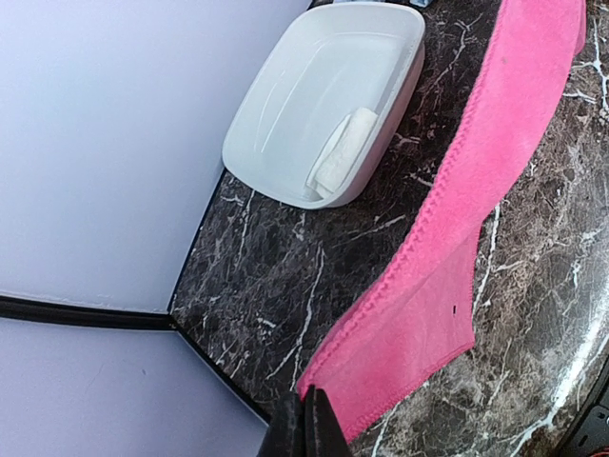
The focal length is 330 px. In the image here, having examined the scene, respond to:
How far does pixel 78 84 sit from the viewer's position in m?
0.411

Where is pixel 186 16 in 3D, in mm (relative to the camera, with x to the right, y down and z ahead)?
(-204, -393, 491)

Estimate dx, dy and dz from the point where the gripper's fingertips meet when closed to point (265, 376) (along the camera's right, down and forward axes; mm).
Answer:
(-53, 183, 398)

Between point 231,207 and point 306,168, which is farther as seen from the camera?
point 231,207

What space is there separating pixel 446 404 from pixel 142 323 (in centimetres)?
60.3

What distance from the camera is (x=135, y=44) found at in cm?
45.2

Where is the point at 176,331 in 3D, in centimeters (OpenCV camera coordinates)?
(-27.8, 23.6, 69.7)

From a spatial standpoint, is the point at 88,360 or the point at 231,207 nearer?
the point at 88,360

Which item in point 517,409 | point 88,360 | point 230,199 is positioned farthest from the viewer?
point 230,199

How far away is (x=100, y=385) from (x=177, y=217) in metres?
0.365

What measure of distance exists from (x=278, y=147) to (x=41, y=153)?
1.364 ft

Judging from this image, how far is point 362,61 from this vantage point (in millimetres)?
513

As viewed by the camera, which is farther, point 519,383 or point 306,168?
point 306,168

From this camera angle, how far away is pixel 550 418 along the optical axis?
0.822 ft

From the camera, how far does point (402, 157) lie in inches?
17.35

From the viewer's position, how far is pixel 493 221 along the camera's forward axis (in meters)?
0.349

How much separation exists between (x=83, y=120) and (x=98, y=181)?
11.2 cm

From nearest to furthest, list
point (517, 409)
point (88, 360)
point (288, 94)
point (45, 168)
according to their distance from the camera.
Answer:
point (517, 409)
point (45, 168)
point (88, 360)
point (288, 94)

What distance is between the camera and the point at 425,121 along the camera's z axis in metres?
0.428

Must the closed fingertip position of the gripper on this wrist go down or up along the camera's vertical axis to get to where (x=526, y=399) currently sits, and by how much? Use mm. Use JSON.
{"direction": "down", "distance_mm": 141}

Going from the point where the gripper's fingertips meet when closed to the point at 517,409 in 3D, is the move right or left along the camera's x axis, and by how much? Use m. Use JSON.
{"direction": "right", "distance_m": 0.253}

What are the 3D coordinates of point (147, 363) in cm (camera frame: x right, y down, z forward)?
(-27.9, 25.0, 53.5)

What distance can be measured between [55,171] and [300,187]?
41.7cm

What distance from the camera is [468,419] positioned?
30.8 centimetres

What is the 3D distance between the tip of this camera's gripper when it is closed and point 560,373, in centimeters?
35.7

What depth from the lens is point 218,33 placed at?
1.808 feet

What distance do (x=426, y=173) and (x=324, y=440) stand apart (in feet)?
1.343
